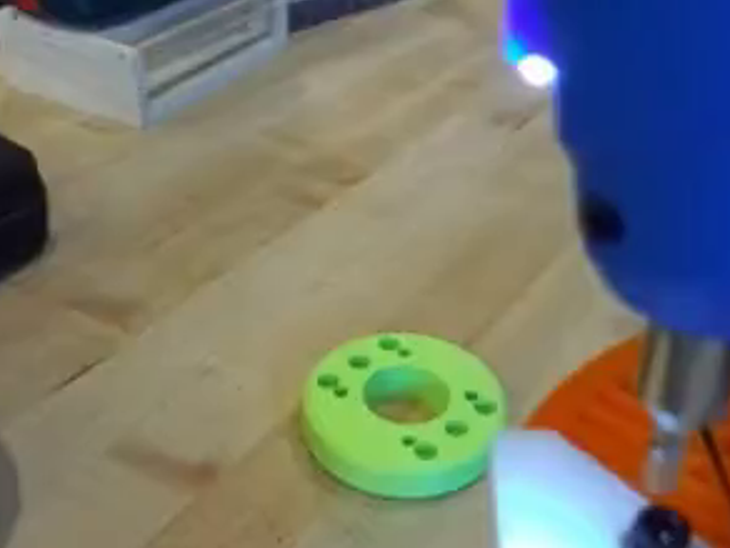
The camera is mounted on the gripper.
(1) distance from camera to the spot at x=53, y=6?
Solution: roughly 601 millimetres
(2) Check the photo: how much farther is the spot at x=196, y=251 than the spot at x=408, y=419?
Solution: roughly 109 millimetres
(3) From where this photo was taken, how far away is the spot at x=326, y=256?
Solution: roughly 510 millimetres
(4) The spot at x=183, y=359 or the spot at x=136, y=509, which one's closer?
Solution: the spot at x=136, y=509
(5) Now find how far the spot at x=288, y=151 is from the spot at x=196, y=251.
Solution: roughly 127 millimetres
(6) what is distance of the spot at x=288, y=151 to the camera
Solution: roughly 607 millimetres
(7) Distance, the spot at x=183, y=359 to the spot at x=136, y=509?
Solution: roughly 91 millimetres
